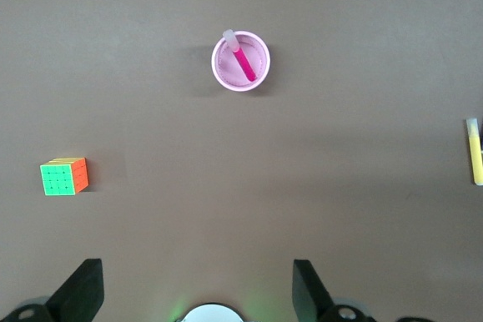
Estimate the straight-line distance from the gripper tips to the pink marker located at [229, 37]. Tell me briefly. -> About 15.5 inches from the pink marker located at [229, 37].
